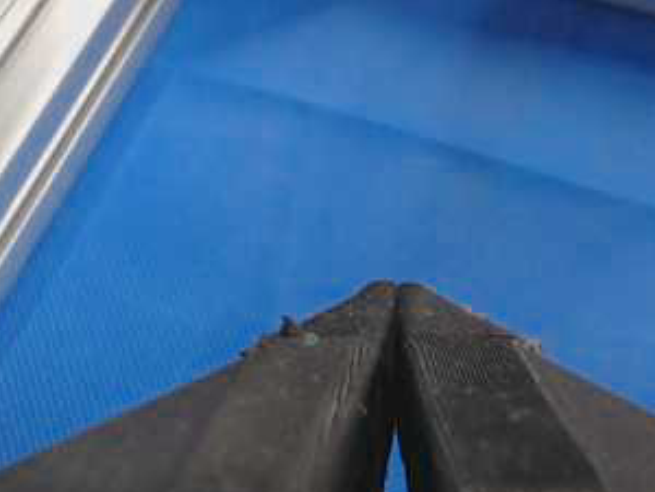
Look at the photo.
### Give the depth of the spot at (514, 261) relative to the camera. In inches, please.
10.9 in

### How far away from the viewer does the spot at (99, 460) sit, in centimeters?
8.7 cm

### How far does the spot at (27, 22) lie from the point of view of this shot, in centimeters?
28.5 cm

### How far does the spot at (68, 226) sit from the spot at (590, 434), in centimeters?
19.9 cm

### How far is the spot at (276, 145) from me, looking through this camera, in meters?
0.294 m

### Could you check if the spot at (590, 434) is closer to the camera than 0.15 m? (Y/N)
Y

